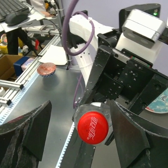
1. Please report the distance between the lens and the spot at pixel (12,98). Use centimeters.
approx. 78.0 cm
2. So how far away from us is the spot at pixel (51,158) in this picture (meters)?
approx. 0.543 m
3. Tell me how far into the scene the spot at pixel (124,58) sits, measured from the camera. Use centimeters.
approx. 20.1 cm
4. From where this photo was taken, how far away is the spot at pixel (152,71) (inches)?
approx. 7.1 in
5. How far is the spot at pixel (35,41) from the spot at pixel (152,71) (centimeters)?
approx. 92.1 cm
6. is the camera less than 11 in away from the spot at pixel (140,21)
yes
